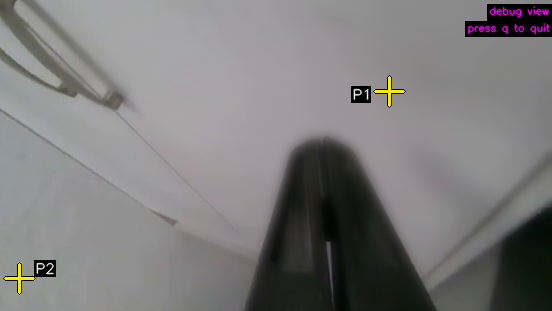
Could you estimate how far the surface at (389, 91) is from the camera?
16.9 cm.

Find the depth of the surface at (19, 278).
107.3 cm.

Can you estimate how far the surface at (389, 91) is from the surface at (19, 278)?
122.5 cm.

